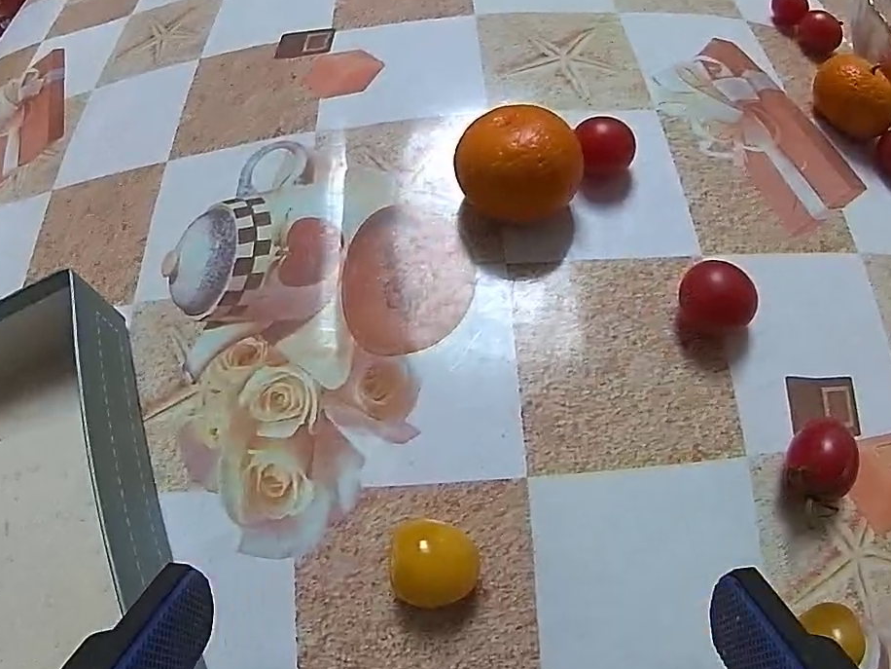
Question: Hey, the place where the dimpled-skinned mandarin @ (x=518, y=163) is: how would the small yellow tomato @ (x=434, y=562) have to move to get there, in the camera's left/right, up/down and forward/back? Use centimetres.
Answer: right by 2.3 cm / up by 10.4 cm / forward by 2.2 cm

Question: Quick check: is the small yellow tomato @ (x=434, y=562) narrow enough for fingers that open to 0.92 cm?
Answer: no

